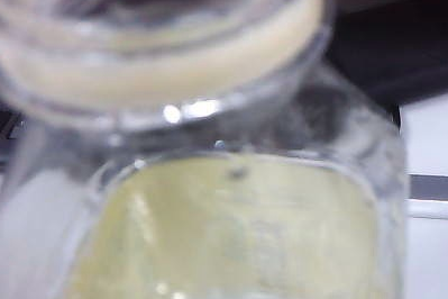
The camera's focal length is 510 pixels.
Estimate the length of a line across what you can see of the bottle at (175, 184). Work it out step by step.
Physical size ≈ 18.5 cm
Endpoints: (2, 184), (407, 184)
Size in the image = 407 - 2 = 405 px
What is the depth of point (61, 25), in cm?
25.5
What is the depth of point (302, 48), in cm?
27.1
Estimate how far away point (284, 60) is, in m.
0.269
